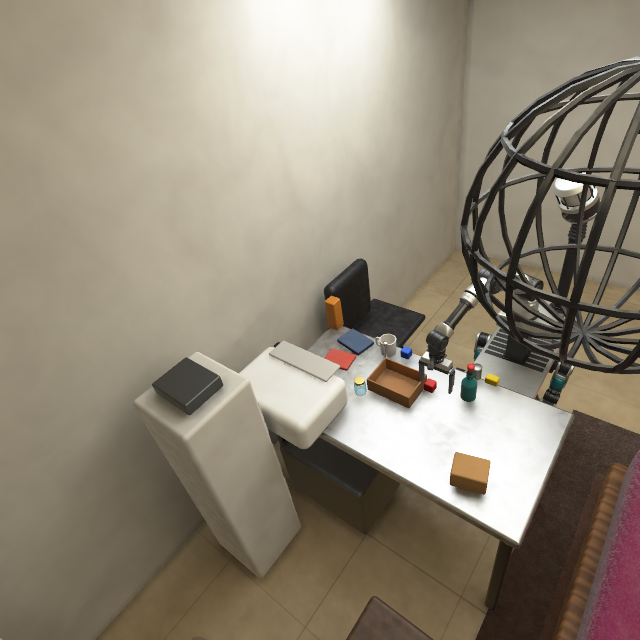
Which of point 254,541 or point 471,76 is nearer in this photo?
point 254,541

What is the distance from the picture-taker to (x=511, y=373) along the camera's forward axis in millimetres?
2386

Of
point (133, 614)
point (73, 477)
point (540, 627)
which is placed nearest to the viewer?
point (73, 477)

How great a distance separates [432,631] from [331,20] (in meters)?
3.022

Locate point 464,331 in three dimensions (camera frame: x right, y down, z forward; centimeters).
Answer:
(118.1, 9.4, 361.0)

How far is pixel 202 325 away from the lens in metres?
2.179

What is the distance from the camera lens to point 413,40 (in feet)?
9.382

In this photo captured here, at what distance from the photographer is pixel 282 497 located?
225.6 cm

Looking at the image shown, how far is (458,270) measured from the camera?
428.0 cm

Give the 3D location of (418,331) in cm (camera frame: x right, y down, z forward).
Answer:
(82.2, 9.6, 368.9)

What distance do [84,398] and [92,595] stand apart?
1.089m

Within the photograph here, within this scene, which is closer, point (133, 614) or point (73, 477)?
point (73, 477)

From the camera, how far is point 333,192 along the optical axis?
105.59 inches

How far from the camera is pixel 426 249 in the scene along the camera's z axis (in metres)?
4.019

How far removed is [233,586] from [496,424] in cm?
161.5

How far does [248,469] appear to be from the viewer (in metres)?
1.944

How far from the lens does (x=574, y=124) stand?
329.1 cm

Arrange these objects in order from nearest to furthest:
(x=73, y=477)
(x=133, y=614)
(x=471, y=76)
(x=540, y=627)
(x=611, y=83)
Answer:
(x=611, y=83) < (x=73, y=477) < (x=540, y=627) < (x=133, y=614) < (x=471, y=76)

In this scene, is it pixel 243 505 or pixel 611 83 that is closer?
pixel 611 83

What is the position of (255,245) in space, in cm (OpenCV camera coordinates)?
(-33.6, -38.8, 229.9)

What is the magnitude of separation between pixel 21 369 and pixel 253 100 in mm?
1466

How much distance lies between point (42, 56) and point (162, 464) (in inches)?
70.30

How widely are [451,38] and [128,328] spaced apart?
3064 millimetres
